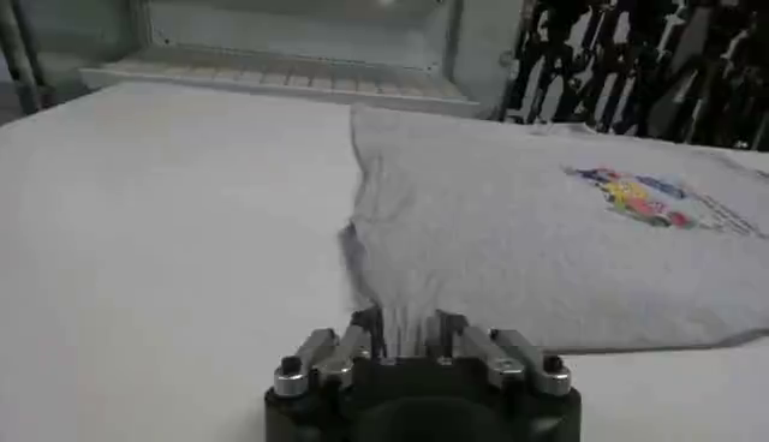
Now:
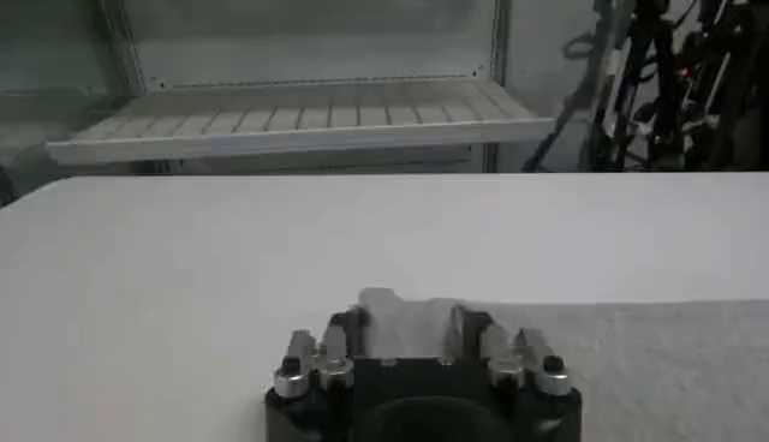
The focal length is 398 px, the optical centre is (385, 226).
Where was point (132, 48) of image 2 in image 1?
[146, 7]
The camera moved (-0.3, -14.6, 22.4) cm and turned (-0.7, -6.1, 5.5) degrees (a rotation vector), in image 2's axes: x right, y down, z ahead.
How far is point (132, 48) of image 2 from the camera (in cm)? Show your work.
Match in image 1: (146, 7)
Lens distortion: small
Without the rotation = (146, 7) rotated by (0.7, 6.1, -5.5) degrees = (180, 34)
Parallax in x = 180 - 132 = 48 px
Pixels from centre = 180 - 385 = -205 px
Depth = (focal length × move right - pixels from centre × move ahead) / parallax = (398 × (-0.3) - (-205) × 22.4) / 48 = (-119.4 - (-4592)) / 48 = 4472.6 / 48 = 93.2 cm
